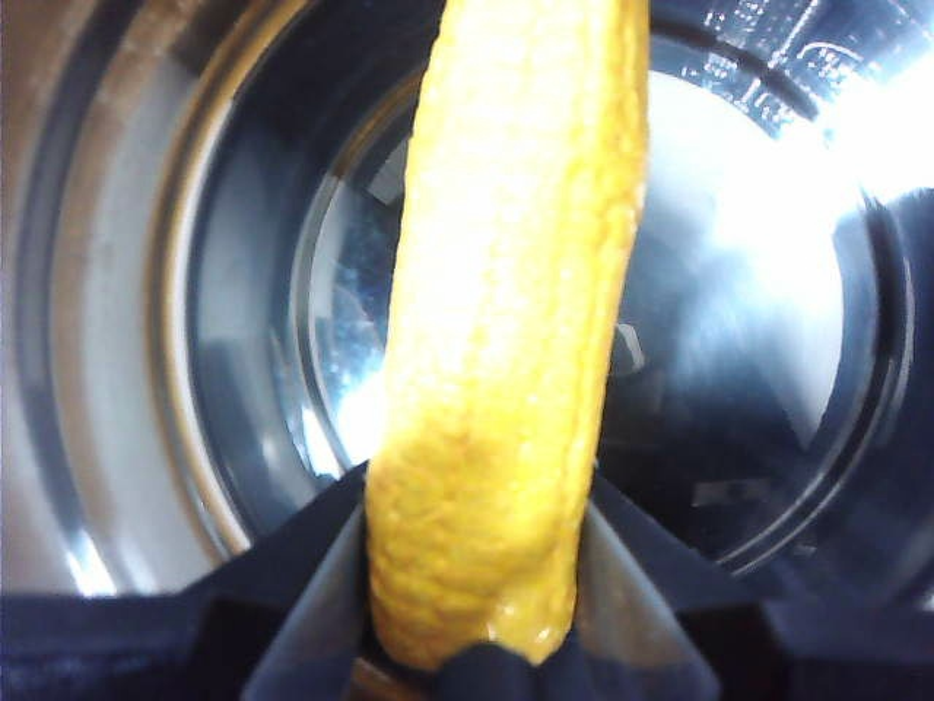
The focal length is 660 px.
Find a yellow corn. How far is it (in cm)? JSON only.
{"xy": [510, 291], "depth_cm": 9.8}
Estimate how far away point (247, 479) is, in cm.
15.3
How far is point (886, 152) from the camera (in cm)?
14.4
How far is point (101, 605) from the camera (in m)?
0.072
